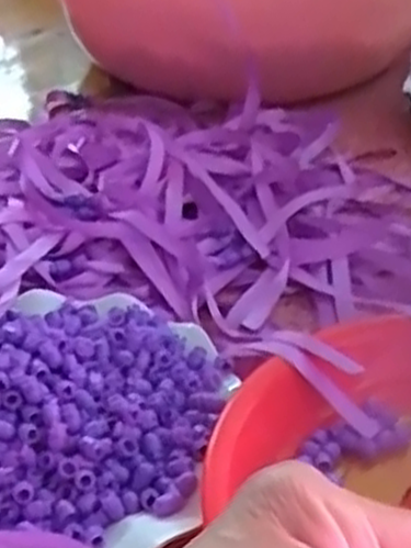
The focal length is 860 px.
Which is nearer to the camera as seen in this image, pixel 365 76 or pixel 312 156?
pixel 312 156

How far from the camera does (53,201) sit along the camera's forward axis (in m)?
0.530

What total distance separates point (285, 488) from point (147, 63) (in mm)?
559

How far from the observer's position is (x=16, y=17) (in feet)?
3.228

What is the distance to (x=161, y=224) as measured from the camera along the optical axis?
0.513 m

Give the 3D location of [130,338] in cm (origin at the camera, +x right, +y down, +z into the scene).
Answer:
(-3.6, 3.2, 41.8)

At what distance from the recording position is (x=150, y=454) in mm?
370

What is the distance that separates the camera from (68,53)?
91.7cm

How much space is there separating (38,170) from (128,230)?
0.084 metres

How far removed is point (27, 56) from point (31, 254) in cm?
46.3

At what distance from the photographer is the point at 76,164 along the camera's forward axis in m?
0.586

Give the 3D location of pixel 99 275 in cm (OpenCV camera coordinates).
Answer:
(-6.2, 0.1, 50.4)

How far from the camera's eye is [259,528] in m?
0.213

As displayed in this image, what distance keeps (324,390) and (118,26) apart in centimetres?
44.1

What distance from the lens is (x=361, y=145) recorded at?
0.661 metres

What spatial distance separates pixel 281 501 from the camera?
0.717ft

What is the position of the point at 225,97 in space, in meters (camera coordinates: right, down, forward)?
(0.015, -0.134, 0.677)

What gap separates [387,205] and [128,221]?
181mm

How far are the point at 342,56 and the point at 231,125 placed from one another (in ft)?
0.424

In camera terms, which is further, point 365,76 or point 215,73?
point 365,76
